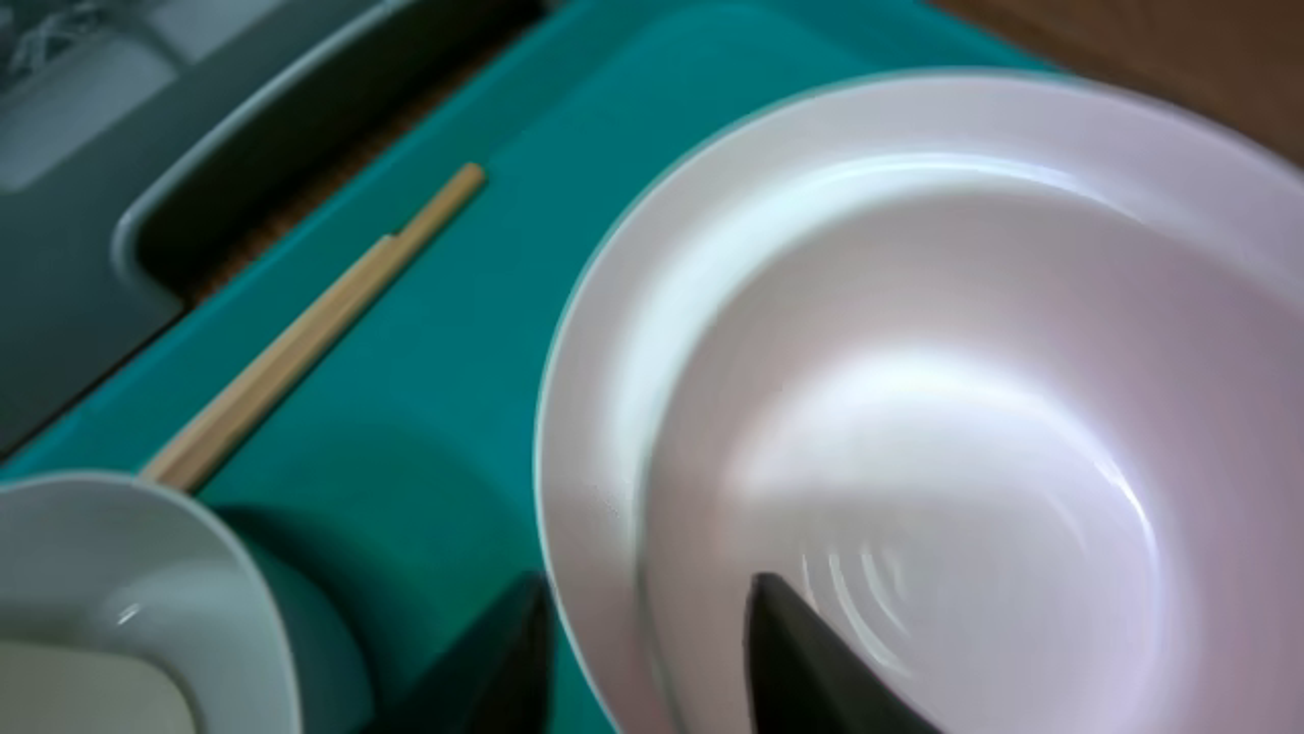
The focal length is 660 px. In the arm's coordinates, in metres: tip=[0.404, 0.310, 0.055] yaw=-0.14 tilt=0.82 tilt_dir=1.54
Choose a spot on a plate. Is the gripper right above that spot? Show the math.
Plate: at (926, 386)
Spot straight below the gripper: (672, 615)
Gap right in the image ~ 0.060 m
Gap up in the image ~ 0.050 m
Image right, in the arm's axes = (cos(yaw), sin(yaw)) = (cos(-0.14), sin(-0.14)) = (0.990, -0.140)
Image up, in the arm's axes = (-sin(yaw), cos(yaw)) = (0.140, 0.990)
Move = gap right * image right + gap up * image up = 0.060 * (0.990, -0.140) + 0.050 * (0.140, 0.990) = (0.066, 0.041) m
Target = tip + move = (0.404, 0.310) + (0.066, 0.041) = (0.470, 0.351) m
Length of the move = sqrt(0.066**2 + 0.041**2) = 0.078 m
Lined up (within 0.02 m)? 0.078 >= 0.02, so no
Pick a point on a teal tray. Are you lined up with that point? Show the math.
Teal tray: at (373, 482)
Spot straight below the gripper: (672, 615)
Gap right in the image ~ -0.078 m
Gap up in the image ~ 0.032 m
Image right, in the arm's axes = (cos(yaw), sin(yaw)) = (cos(-0.14), sin(-0.14)) = (0.990, -0.140)
Image up, in the arm's axes = (-sin(yaw), cos(yaw)) = (0.140, 0.990)
Move = gap right * image right + gap up * image up = -0.078 * (0.990, -0.140) + 0.032 * (0.140, 0.990) = (-0.073, 0.043) m
Target = tip + move = (0.404, 0.310) + (-0.073, 0.043) = (0.331, 0.353) m
Length of the move = sqrt((-0.073)**2 + 0.043**2) = 0.085 m
Lined up (within 0.02 m)? 0.085 >= 0.02, so no
